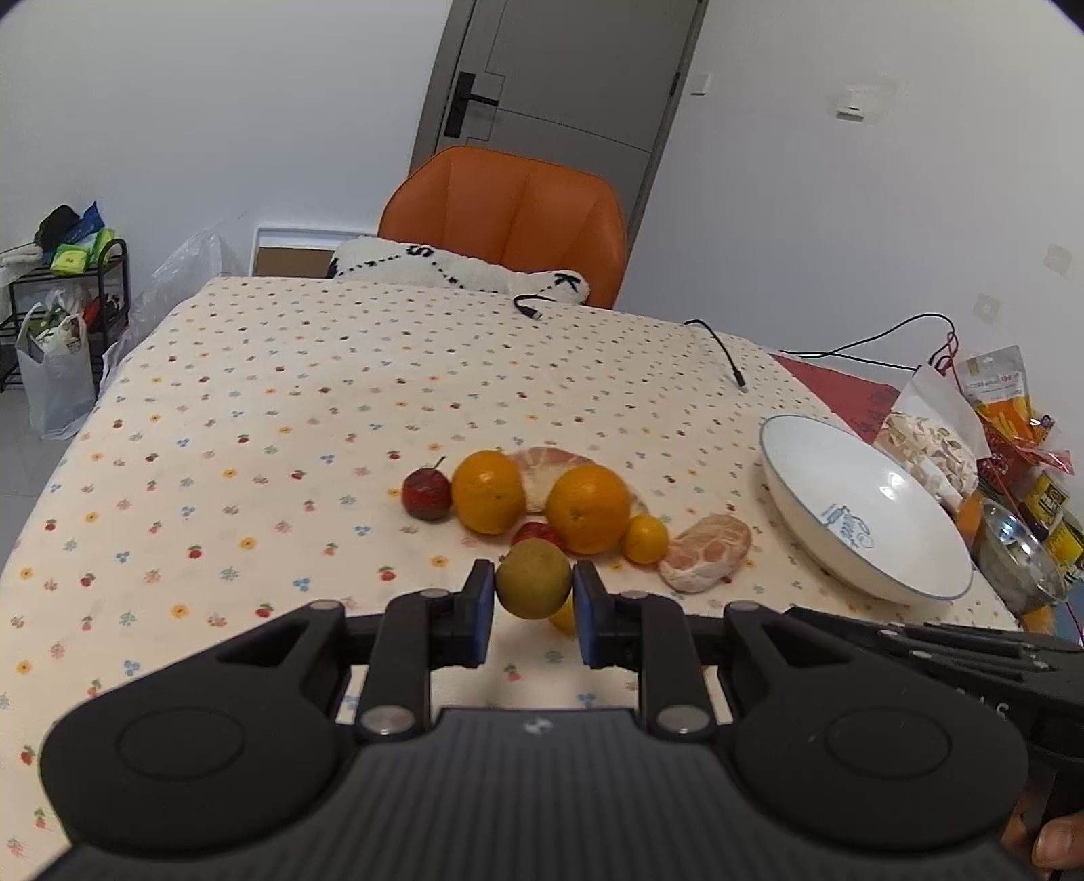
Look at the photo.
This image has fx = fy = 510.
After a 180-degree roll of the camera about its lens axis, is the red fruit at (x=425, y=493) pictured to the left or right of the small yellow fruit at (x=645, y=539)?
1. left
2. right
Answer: 2. right
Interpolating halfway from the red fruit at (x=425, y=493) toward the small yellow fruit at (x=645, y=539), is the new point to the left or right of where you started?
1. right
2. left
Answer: 1. right
